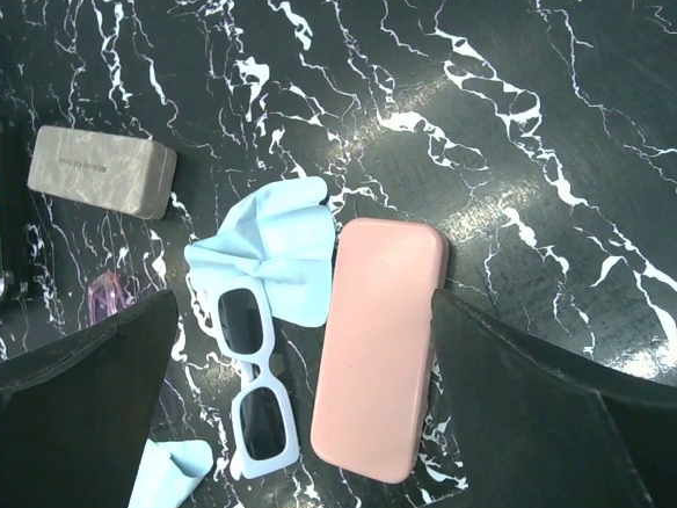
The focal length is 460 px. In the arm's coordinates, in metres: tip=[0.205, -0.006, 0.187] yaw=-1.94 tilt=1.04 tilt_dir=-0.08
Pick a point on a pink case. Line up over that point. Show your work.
Pink case: pixel (373, 371)
Where the gripper would land: (409, 297)
Offset right in the image ≈ -0.023 m
Offset up in the image ≈ -0.048 m
Image right, in the arm's axes = (cos(yaw), sin(yaw)) = (cos(-1.94), sin(-1.94)) = (-0.361, -0.933)
Image up, in the arm's axes = (-sin(yaw), cos(yaw)) = (0.933, -0.361)
Move = offset right · image right + offset up · image up = -0.023 · (-0.361, -0.933) + (-0.048) · (0.933, -0.361) = (-0.036, 0.039) m
New position = tip + move = (0.205, -0.006) + (-0.036, 0.039) = (0.169, 0.033) m
Distance to move = √((-0.036)² + 0.039²) = 0.053 m
Already lined up (within 0.02 m)? 0.053 ≥ 0.02, so no
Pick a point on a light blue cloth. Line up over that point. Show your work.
Light blue cloth: pixel (274, 238)
Where the gripper would land: (409, 297)
Offset right in the image ≈ -0.110 m
Offset up in the image ≈ 0.043 m
Image right, in the arm's axes = (cos(yaw), sin(yaw)) = (cos(-1.94), sin(-1.94)) = (-0.361, -0.933)
Image up, in the arm's axes = (-sin(yaw), cos(yaw)) = (0.933, -0.361)
Move = offset right · image right + offset up · image up = -0.110 · (-0.361, -0.933) + 0.043 · (0.933, -0.361) = (0.080, 0.087) m
New position = tip + move = (0.205, -0.006) + (0.080, 0.087) = (0.285, 0.081) m
Distance to move = √(0.080² + 0.087²) = 0.118 m
Already lined up (within 0.02 m)? 0.118 ≥ 0.02, so no
